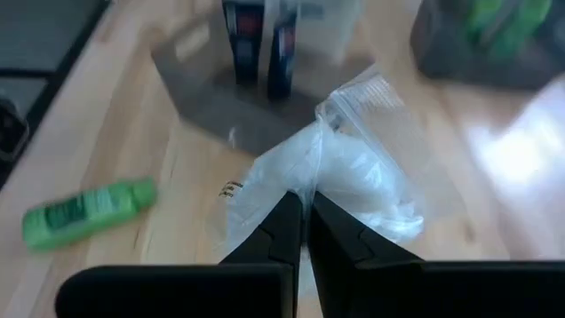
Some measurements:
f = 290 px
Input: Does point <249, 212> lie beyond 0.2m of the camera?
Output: Nope
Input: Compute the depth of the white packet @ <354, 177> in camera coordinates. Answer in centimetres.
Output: ~11.3cm
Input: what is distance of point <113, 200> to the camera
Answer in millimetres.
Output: ~243mm
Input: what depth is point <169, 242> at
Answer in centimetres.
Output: ~25.1cm
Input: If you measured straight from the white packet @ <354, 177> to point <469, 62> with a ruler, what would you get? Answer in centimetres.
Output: ~35.5cm
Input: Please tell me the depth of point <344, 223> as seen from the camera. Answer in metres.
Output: ~0.079m
